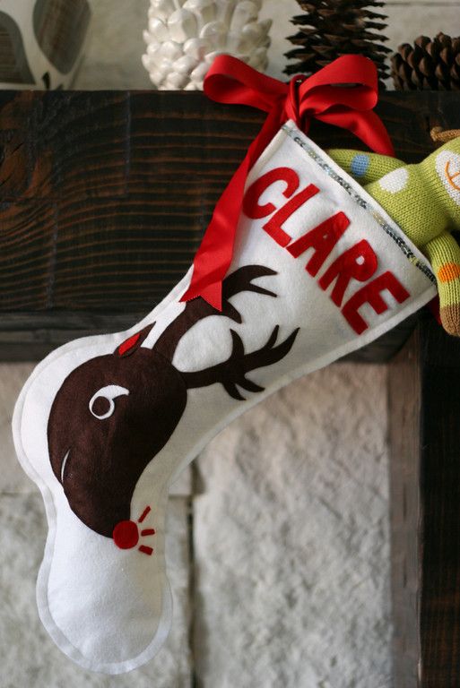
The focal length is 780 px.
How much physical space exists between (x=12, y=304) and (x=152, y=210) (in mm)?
166

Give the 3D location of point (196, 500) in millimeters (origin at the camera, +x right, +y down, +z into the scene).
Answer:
(-42, 197, 983)

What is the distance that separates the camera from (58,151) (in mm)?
770

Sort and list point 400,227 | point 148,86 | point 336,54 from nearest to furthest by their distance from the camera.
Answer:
point 400,227 < point 336,54 < point 148,86

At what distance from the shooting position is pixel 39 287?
76 cm

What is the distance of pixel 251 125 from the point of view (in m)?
0.78

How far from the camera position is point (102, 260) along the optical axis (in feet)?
2.50

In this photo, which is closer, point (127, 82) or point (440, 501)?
point (440, 501)

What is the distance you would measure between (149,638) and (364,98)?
55 centimetres

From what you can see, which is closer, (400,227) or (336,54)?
(400,227)

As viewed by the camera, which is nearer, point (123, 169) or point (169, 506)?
point (123, 169)

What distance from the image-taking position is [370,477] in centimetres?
100

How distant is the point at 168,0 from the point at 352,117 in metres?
0.23

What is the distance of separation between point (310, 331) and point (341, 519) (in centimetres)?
37

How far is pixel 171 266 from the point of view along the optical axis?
76cm

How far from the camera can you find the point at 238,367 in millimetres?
709

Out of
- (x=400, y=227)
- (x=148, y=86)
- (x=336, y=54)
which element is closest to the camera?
(x=400, y=227)

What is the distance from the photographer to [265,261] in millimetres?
703

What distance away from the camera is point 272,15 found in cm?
105

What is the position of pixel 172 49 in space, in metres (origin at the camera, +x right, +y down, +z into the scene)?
(-0.06, -0.30, 0.81)

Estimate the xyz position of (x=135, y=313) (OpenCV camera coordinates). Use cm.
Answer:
(-9, -3, 78)

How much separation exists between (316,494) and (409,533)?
159mm

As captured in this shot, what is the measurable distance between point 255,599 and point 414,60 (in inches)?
26.1
